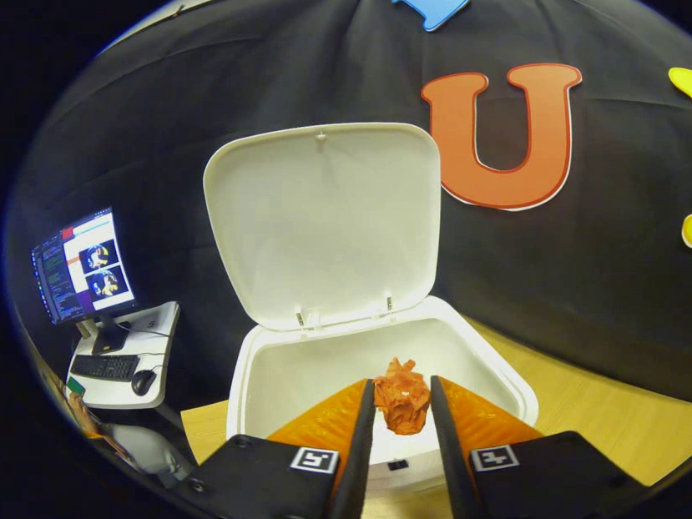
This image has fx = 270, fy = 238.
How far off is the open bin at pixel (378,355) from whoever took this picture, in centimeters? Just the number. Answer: 29
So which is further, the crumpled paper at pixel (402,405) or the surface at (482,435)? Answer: crumpled paper at pixel (402,405)
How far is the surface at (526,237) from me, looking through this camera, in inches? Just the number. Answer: 13
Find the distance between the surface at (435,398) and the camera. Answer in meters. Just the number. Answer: 0.11
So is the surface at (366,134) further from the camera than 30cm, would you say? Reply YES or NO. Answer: NO.
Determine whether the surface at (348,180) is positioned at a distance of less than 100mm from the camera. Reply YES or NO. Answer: NO.
